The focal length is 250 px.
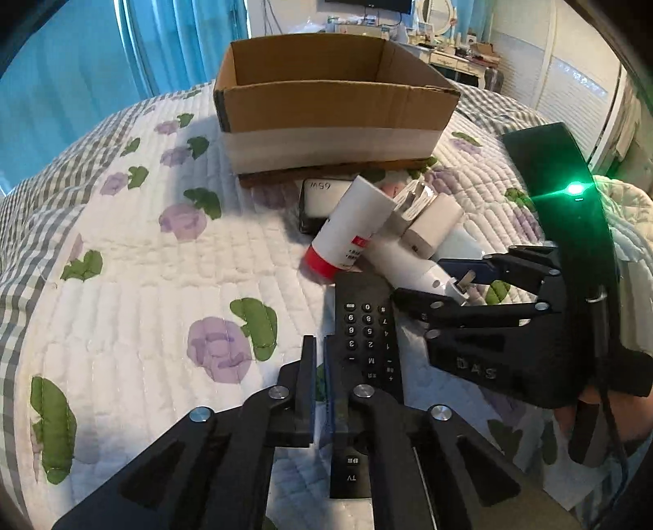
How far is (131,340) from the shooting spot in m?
0.118

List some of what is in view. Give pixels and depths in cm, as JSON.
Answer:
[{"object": "dark power bank", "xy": [323, 200], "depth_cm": 19.6}, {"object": "quilted floral bedspread", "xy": [143, 265], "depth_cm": 15.2}, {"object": "black TV remote", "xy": [367, 343], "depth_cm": 14.4}]

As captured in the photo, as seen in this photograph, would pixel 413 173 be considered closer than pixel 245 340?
No

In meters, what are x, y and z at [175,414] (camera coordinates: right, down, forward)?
(-0.075, 0.072, 0.104)

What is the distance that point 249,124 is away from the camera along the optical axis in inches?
6.22

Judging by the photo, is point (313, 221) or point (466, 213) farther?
point (466, 213)

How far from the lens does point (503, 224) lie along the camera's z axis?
8.09 inches

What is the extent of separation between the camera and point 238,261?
0.186m

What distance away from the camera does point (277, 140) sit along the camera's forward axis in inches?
7.01

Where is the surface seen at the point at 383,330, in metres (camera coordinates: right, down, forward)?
(0.041, 0.032, 0.150)

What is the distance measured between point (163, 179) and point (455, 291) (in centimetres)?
27.8

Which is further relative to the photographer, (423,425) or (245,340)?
(245,340)

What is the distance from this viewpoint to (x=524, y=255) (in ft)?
0.444

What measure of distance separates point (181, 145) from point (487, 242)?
359 mm

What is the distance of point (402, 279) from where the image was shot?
0.571 ft

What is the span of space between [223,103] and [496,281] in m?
0.267

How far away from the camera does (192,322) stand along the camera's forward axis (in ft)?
0.480

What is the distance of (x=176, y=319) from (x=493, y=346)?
0.576 feet
